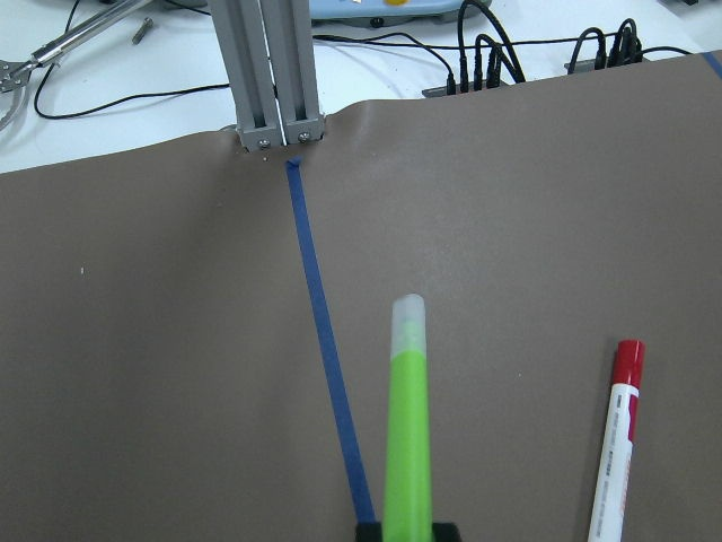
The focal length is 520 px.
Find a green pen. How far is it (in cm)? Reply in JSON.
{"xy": [407, 499], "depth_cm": 15.4}
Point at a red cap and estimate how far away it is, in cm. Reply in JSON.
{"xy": [630, 350], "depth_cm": 32.6}
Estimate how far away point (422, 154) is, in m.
0.428
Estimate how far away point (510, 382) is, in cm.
32.9
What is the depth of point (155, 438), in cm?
31.4
